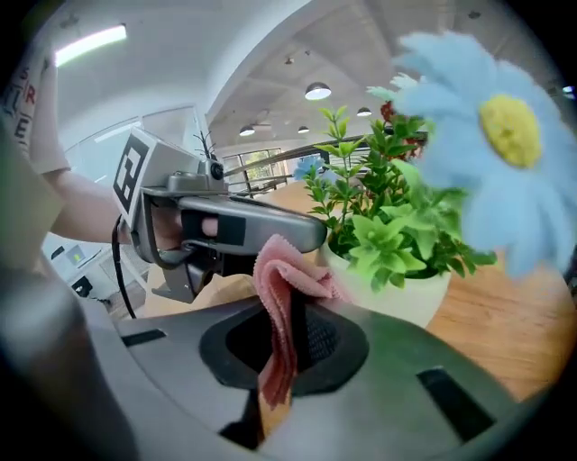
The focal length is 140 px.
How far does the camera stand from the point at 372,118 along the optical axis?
3.79m

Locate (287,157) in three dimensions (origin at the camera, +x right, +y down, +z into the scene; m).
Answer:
(-0.028, -0.642, 1.182)

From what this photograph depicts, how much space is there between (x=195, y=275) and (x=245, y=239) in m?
0.06

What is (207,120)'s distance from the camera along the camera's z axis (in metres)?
1.85

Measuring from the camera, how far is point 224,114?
333.4cm

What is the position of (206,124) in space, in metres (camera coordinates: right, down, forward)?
(-1.377, -1.670, 1.719)

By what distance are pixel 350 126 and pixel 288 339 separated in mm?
6410

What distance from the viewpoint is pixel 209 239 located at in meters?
0.09

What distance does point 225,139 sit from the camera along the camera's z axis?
4038 millimetres

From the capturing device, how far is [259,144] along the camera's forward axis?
16.449 feet

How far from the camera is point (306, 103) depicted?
153.48 inches

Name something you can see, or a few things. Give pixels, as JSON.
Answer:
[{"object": "cloth", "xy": [281, 275]}, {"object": "pot", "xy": [397, 299]}]

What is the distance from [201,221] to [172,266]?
0.178 feet

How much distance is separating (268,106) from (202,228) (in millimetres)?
5495

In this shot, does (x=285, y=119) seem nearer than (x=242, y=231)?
No

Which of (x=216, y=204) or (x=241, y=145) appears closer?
(x=216, y=204)

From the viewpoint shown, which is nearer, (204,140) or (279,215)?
(279,215)

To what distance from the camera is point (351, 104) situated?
145.64 inches
